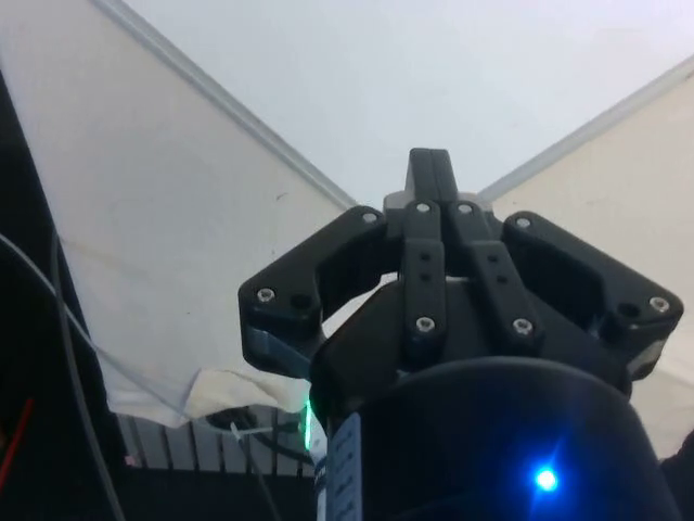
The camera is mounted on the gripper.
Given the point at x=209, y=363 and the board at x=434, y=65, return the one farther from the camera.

the point at x=209, y=363

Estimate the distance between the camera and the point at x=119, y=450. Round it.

approx. 38 in

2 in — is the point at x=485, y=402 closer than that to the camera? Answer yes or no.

no

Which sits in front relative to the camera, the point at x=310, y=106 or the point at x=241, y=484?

the point at x=310, y=106

